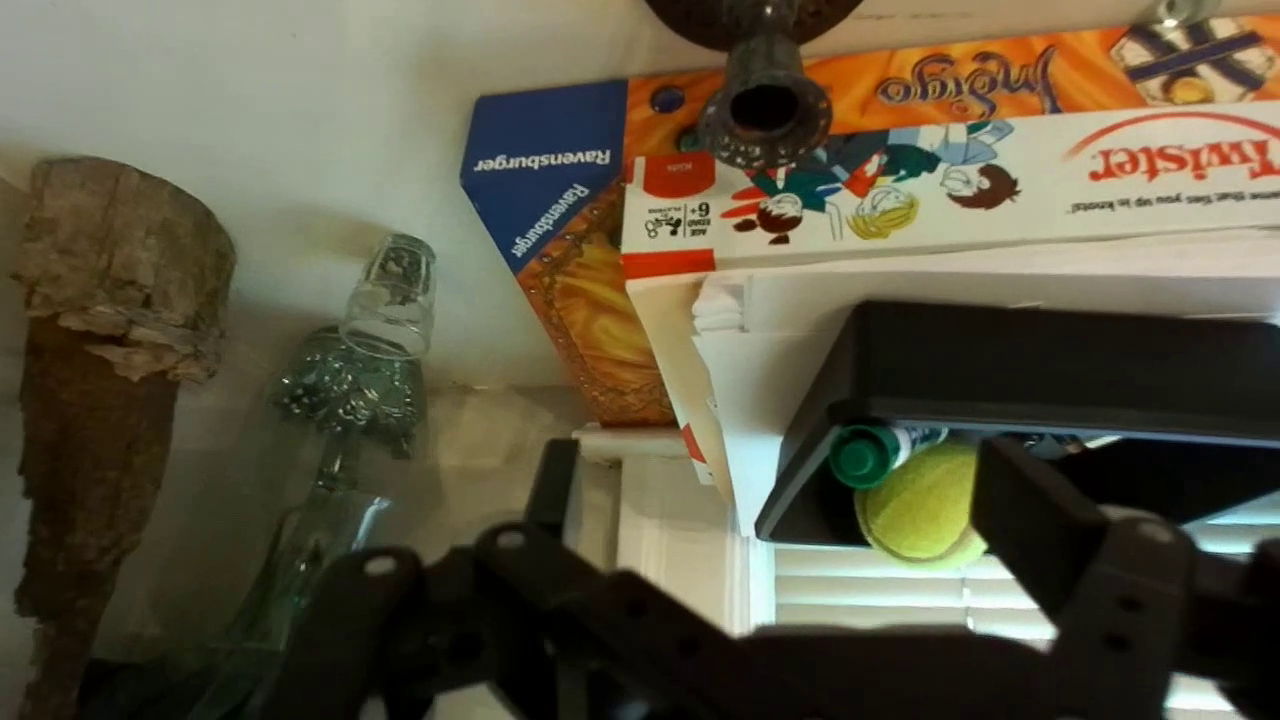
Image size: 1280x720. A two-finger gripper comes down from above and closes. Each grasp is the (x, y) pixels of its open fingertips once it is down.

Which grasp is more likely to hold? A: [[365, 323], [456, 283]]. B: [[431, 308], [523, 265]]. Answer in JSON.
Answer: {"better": "A", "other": "finger_hits_object"}

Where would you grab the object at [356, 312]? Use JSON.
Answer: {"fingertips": [[325, 259], [452, 328]]}

